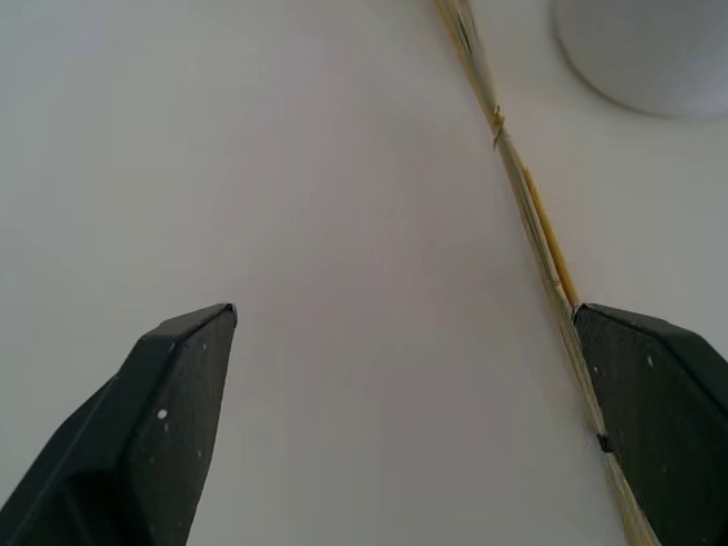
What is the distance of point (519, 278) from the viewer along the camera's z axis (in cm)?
17.2

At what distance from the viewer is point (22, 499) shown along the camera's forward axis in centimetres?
5.5

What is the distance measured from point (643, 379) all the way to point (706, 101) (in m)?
0.14

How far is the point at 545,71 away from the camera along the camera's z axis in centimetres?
19.3

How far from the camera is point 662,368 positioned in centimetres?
7.3

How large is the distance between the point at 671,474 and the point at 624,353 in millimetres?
20

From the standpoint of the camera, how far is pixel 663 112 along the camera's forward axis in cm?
17.9

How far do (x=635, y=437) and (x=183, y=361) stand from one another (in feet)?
0.23

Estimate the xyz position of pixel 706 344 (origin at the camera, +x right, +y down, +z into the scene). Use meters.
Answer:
(0.049, 0.010, 0.074)

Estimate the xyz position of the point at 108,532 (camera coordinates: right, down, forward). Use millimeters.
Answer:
(-31, 31, 60)

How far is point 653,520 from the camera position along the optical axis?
76 mm

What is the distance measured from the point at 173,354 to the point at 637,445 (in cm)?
7.3

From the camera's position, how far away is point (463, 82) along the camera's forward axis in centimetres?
19.2

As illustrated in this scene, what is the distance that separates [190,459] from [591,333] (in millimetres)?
73

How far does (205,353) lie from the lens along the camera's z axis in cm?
8.4

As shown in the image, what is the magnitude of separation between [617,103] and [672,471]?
15.6 cm

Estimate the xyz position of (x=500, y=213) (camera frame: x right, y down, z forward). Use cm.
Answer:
(4.7, -2.1, 17.8)

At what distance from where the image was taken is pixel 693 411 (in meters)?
0.07
